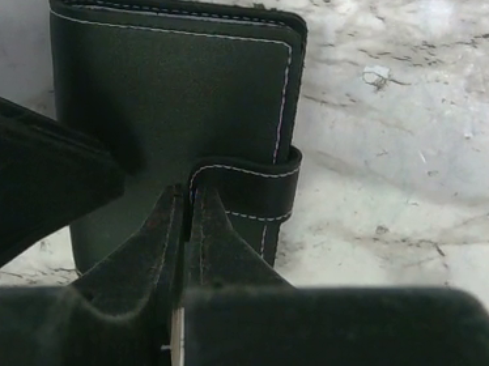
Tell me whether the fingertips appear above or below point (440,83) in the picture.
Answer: below
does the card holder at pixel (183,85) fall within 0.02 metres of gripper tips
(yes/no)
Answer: no
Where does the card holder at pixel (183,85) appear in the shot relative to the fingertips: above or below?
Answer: above
